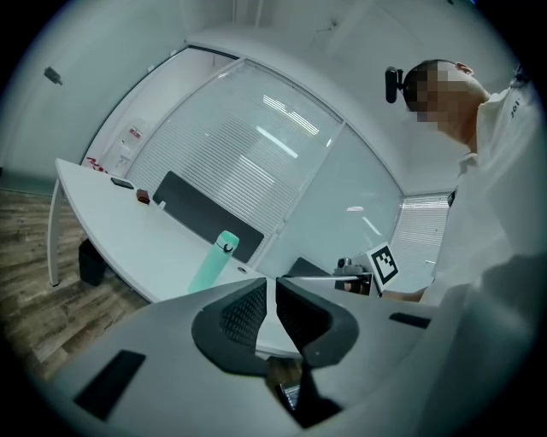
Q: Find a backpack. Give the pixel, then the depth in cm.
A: not in view
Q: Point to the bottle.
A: x=212, y=261
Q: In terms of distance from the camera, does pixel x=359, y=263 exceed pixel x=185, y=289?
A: no
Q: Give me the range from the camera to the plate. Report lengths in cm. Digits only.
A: not found
